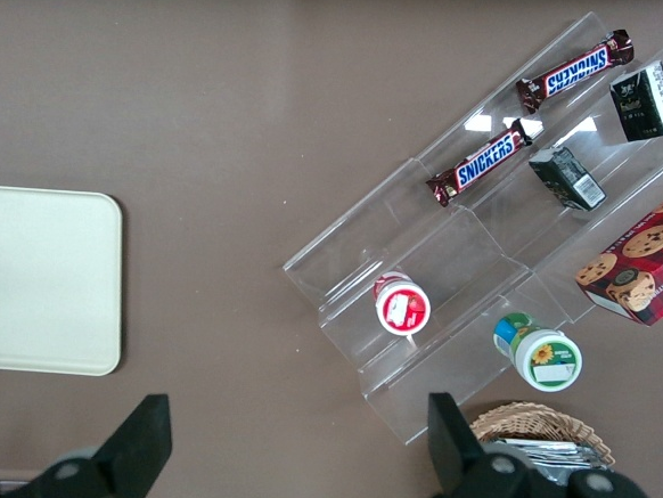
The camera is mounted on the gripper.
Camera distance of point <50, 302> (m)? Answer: 0.625 m
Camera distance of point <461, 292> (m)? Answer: 0.600 m
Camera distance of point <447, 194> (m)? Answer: 0.528 m
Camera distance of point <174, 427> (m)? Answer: 0.674 m
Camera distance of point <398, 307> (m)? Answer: 0.424 m
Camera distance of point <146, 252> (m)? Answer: 0.610 m
